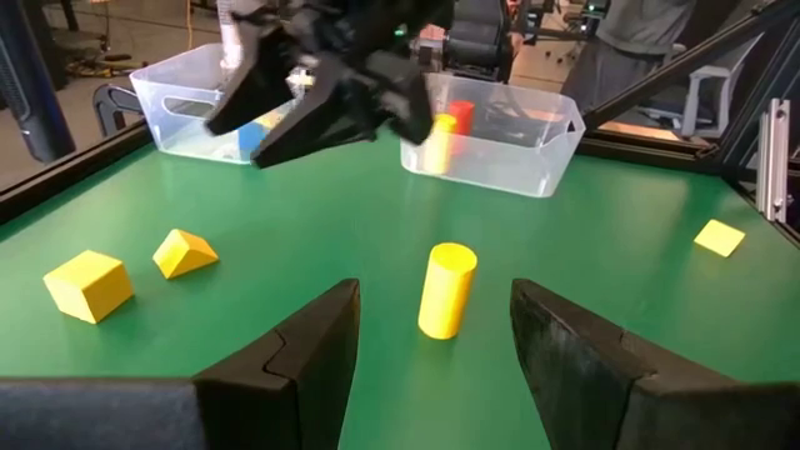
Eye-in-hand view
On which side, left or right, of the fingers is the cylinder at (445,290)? Right, no doubt.
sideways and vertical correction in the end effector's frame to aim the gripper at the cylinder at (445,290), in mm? You'd move 16 mm to the right and 64 mm down.
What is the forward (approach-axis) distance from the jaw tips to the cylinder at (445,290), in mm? Approximately 123 mm.
